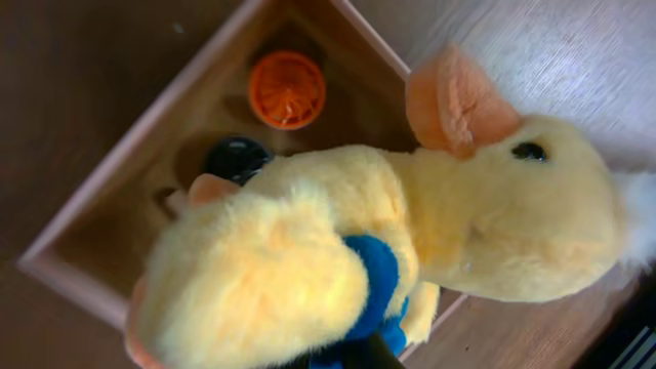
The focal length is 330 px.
To fit around the orange spoked wheel-like toy, the fingers should spread 51 mm.
